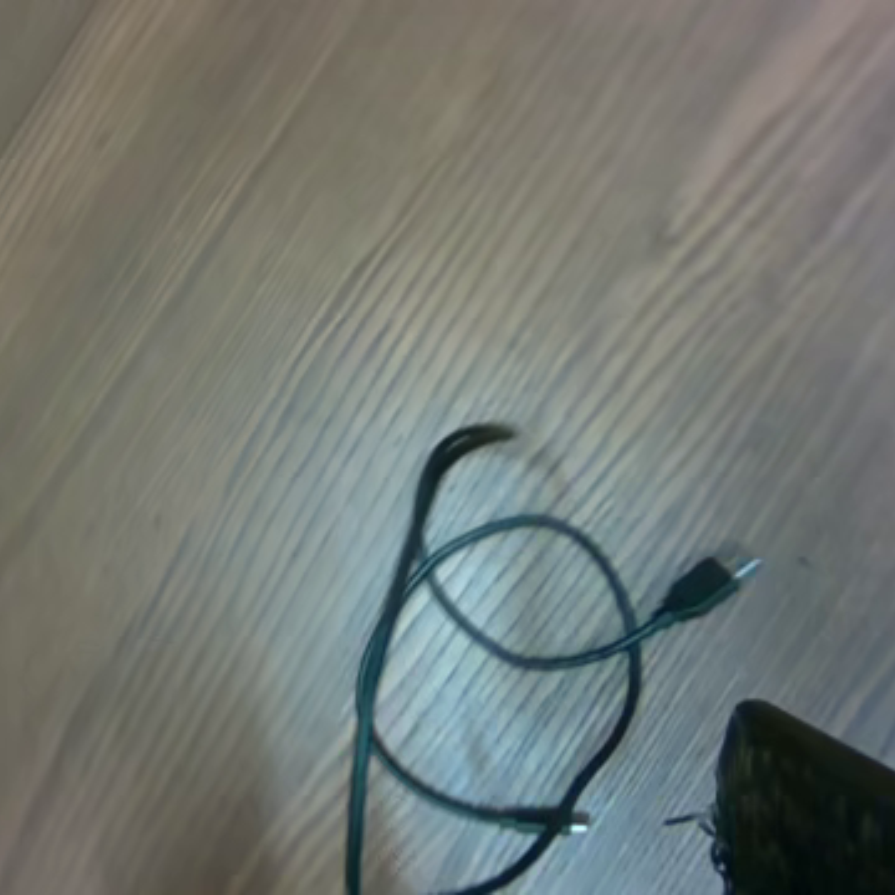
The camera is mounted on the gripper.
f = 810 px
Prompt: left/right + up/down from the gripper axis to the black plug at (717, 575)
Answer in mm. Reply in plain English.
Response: It's 160 mm to the right and 119 mm down in the gripper's frame.

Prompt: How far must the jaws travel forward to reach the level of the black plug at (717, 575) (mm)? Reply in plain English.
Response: 213 mm from the fingertips.

